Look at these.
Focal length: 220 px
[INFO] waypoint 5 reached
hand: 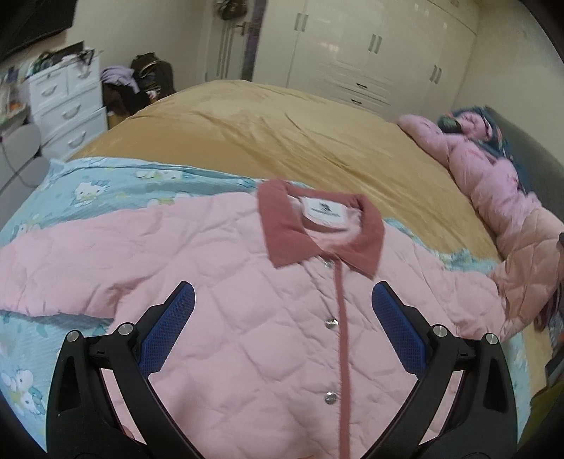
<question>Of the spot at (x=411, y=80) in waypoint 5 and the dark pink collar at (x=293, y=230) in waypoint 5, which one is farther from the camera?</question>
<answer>The spot at (x=411, y=80) in waypoint 5, I'd say.</answer>
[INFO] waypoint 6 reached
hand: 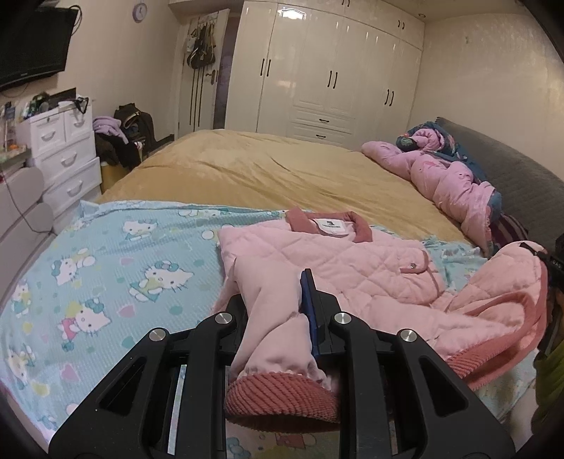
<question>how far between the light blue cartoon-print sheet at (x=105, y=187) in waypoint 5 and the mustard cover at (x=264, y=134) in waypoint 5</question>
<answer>Approximately 47.7 cm.</answer>
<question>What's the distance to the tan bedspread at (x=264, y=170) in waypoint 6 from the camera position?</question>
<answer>Approximately 92.5 cm.</answer>
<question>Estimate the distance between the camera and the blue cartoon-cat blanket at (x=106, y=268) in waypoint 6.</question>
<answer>I'd estimate 32.9 cm.</answer>
